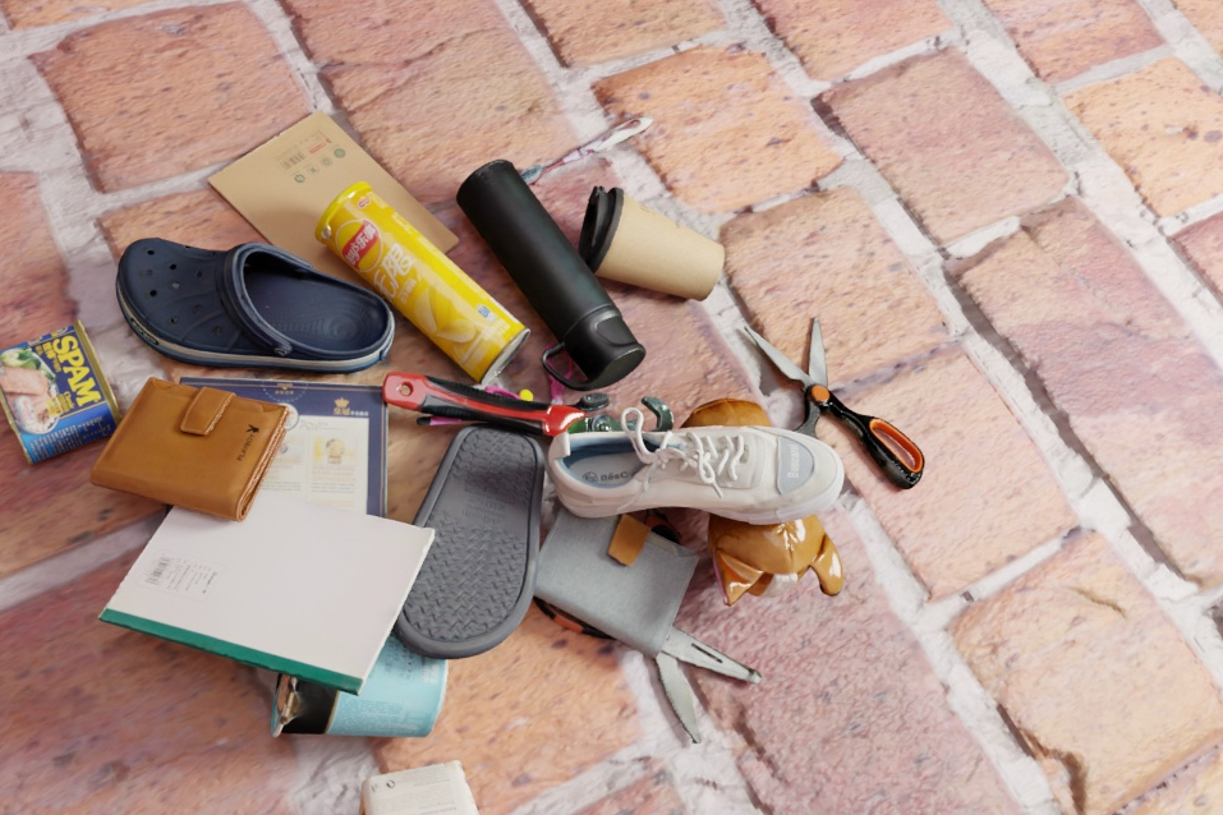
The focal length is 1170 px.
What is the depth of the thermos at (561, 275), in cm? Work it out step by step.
Opposite edges: (472, 172), (614, 384)
Physical span across the line of sight ≈ 24.5 cm
Apparent span = √((614 − 472)² + (384 − 172)²) = 255 px
Depth = focal length × physical span / apparent span = 1170 × 24.5 / 255 = 112.4 cm
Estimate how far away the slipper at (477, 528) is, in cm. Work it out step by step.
Opposite edges: (497, 428), (455, 658)
Physical span across the line of sight ≈ 19.7 cm
Apparent span = √((497 − 455)² + (658 − 428)²) = 234 px
Depth = focal length × physical span / apparent span = 1170 × 19.7 / 234 = 98.5 cm
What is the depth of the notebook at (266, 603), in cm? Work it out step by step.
Opposite edges: (145, 546), (400, 614)
Physical span across the line of sight ≈ 19.9 cm
Apparent span = √((400 − 145)² + (614 − 546)²) = 264 px
Depth = focal length × physical span / apparent span = 1170 × 19.9 / 264 = 88.2 cm
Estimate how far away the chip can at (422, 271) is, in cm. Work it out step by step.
Opposite edges: (331, 201), (508, 362)
Physical span across the line of sight ≈ 22.2 cm
Apparent span = √((508 − 331)² + (362 − 201)²) = 239 px
Depth = focal length × physical span / apparent span = 1170 × 22.2 / 239 = 108.7 cm
